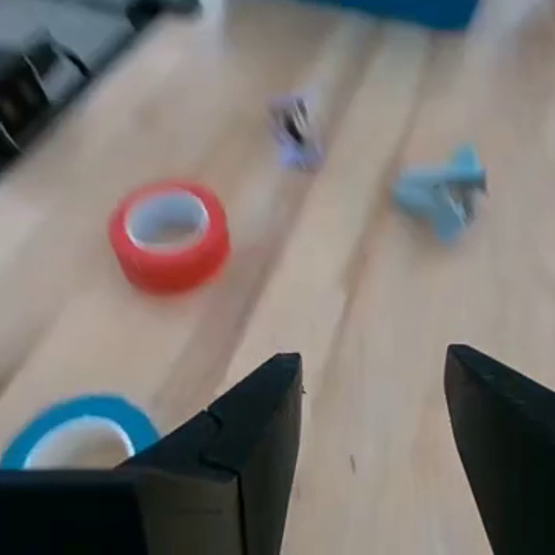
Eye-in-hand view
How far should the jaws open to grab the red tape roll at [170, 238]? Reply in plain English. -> Probably around 5.8 centimeters.
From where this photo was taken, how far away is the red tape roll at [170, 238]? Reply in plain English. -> Somewhere near 28.3 centimeters.
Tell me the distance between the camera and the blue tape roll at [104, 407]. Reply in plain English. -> About 20.7 centimeters.
